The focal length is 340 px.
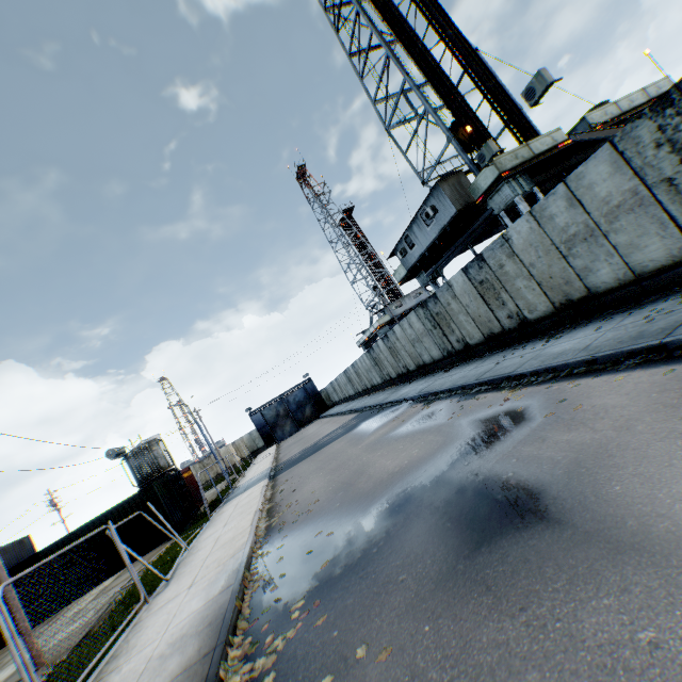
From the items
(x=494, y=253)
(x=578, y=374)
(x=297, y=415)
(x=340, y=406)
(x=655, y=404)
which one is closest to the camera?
(x=655, y=404)

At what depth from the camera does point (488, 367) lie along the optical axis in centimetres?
1145

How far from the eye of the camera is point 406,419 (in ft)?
40.5

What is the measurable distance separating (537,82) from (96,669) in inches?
711

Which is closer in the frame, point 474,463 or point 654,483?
point 654,483

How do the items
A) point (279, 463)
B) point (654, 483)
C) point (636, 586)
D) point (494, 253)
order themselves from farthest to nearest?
1. point (279, 463)
2. point (494, 253)
3. point (654, 483)
4. point (636, 586)

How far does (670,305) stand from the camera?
6.64 m

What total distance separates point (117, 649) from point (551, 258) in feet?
44.1

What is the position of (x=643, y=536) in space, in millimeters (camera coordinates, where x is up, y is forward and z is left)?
(-1519, 2648, -2346)

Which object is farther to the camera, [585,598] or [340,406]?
[340,406]

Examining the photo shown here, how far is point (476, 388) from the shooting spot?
10383 millimetres

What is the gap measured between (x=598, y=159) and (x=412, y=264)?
14.8m

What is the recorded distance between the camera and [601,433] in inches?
169

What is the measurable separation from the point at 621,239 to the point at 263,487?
51.0ft

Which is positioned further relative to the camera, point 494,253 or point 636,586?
point 494,253

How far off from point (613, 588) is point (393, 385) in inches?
921

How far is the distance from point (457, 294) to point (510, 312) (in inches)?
98.9

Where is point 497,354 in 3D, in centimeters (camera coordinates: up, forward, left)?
(-50, 1280, -586)

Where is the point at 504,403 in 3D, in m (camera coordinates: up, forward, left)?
(-1.39, 7.62, -3.65)

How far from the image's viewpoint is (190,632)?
5.35 meters

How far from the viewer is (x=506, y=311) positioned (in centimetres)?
1205

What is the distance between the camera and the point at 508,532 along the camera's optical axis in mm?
3582

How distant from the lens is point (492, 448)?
577 cm
